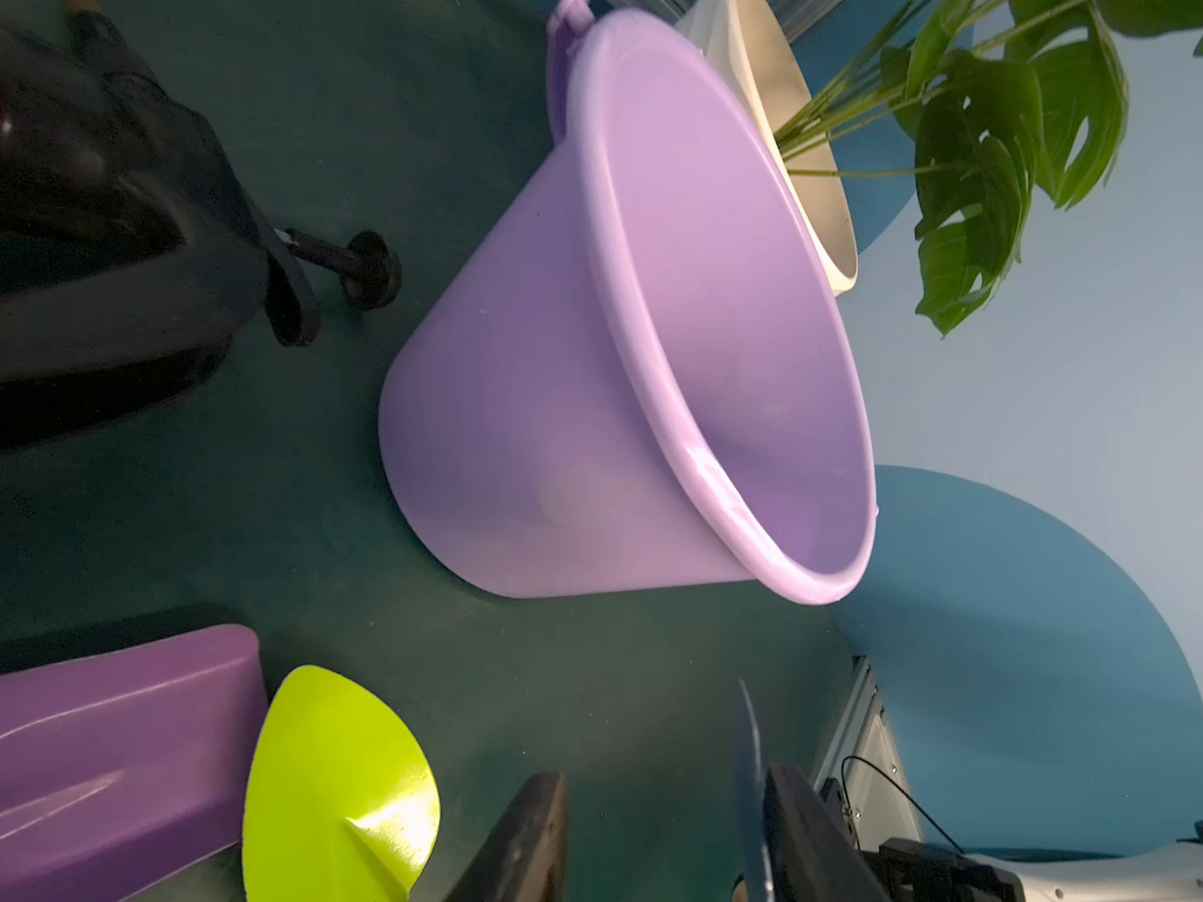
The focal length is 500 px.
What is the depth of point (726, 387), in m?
0.311
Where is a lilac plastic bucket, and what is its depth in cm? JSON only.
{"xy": [624, 418], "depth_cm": 13.3}
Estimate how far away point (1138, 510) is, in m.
0.520
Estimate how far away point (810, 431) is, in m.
0.282
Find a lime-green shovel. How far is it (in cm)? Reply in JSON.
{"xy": [343, 806], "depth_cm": 19.2}
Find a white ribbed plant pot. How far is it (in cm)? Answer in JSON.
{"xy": [734, 29], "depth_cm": 27.6}
